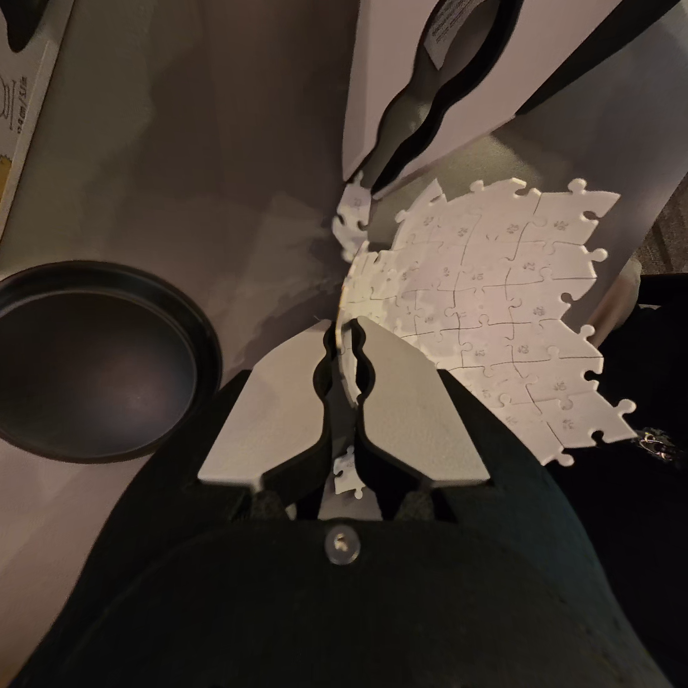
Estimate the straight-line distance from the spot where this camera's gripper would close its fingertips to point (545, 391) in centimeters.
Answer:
11.3

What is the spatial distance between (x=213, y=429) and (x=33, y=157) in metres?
0.120

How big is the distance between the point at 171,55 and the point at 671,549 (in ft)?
1.309

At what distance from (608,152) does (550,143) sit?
62mm

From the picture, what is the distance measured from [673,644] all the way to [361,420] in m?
0.307

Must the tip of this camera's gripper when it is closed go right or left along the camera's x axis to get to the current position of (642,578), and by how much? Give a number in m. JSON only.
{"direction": "right", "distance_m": 0.215}

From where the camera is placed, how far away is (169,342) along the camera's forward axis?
4.86 inches

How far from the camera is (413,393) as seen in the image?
0.085 meters

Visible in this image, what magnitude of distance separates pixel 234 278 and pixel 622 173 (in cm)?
29.8

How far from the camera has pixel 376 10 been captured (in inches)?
3.34

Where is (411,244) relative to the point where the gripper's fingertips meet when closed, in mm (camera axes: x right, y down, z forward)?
(35, -41, 7)

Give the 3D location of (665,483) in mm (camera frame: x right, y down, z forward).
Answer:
(239, 104, 214)

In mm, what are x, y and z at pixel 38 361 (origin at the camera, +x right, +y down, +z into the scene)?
(-114, 6, 108)

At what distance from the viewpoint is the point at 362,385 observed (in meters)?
0.104

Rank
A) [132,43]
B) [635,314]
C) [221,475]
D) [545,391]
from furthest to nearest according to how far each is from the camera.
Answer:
[635,314] → [545,391] → [132,43] → [221,475]

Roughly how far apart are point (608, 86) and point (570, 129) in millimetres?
42

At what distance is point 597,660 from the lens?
0.038 metres

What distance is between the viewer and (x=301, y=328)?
158mm

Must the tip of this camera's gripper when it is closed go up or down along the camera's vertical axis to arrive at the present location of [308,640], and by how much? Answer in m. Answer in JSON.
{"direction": "down", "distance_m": 0.051}

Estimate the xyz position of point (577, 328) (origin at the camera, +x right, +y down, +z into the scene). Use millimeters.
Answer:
(205, -14, 253)

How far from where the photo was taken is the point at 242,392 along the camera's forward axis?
8.5cm

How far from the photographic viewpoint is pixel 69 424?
0.384 feet

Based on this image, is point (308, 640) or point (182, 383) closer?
point (308, 640)

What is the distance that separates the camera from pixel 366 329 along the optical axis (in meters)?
0.114

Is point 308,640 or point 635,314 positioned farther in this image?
point 635,314

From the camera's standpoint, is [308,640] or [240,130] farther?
[240,130]

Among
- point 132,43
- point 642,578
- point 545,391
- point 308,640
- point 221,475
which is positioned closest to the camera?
point 308,640
